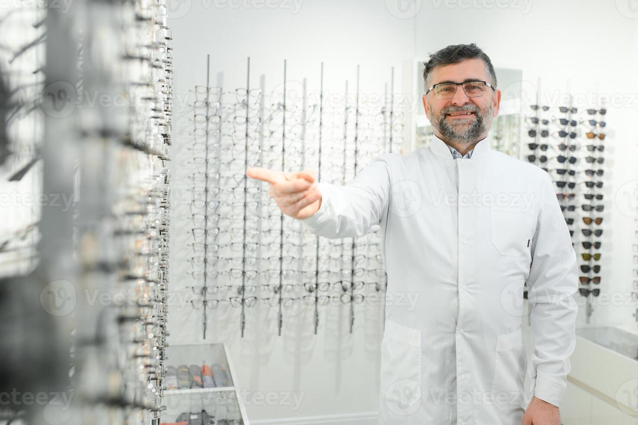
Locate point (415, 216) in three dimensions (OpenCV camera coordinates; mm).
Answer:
(371, 14, 1862)

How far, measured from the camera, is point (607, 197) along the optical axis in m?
4.21

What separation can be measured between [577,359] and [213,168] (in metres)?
3.04

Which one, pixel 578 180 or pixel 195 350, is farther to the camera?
pixel 578 180

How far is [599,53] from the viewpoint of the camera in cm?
426

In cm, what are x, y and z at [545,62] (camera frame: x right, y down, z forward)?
(194, -128, 414)

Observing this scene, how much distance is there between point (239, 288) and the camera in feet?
11.8

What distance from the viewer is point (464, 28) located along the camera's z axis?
4.01 metres

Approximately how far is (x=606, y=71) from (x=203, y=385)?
164 inches

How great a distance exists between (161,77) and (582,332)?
3.88m

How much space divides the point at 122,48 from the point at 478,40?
163 inches

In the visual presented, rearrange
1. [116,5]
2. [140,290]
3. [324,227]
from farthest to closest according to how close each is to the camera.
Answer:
[324,227], [140,290], [116,5]

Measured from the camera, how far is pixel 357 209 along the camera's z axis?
1.55 meters

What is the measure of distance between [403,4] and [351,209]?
9.73 feet

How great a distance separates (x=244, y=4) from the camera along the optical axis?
3572 mm

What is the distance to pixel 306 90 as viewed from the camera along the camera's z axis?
12.1 feet

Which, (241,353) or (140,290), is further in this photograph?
(241,353)

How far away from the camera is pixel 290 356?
3.75m

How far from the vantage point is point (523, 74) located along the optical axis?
4078mm

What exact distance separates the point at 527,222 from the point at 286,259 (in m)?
2.12

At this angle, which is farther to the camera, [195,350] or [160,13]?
[195,350]

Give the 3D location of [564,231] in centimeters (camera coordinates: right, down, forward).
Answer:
(98, 7, 192)

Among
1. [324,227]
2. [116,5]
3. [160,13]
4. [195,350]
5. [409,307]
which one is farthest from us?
[195,350]
